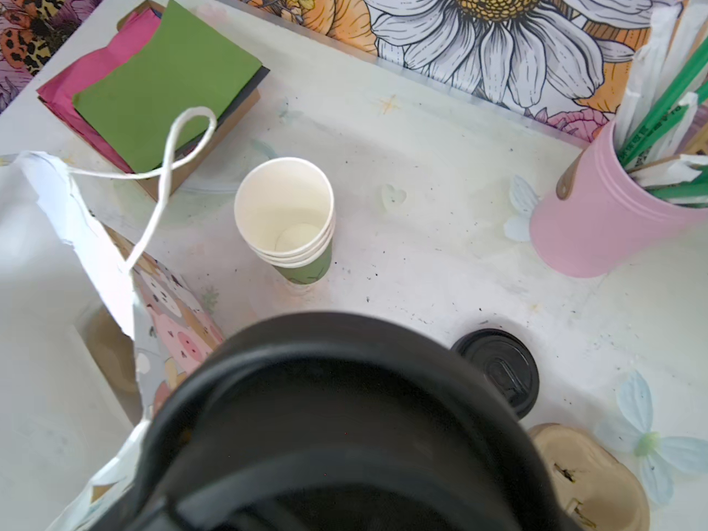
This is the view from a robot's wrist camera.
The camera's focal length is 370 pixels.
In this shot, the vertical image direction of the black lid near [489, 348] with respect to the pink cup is down.
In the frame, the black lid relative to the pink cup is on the left.
